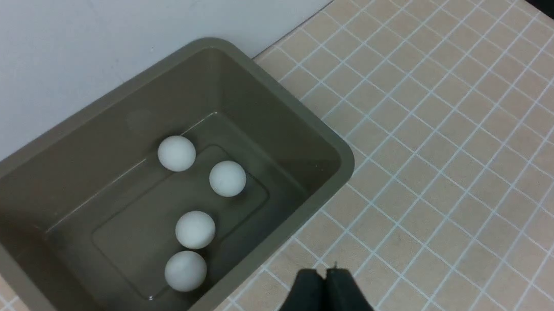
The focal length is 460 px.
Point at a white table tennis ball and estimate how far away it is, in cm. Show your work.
Location: (228, 173)
Edges: (209, 178), (246, 178)
Size in pixels = 246 - 209 = 37 px
Actual size ≈ 3.8 cm
Depth = focal length * actual size / size in pixels = 460 * 3.8 / 37 = 47.2 cm
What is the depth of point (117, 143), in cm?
46.4
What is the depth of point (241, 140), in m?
0.55
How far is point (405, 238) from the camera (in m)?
0.54
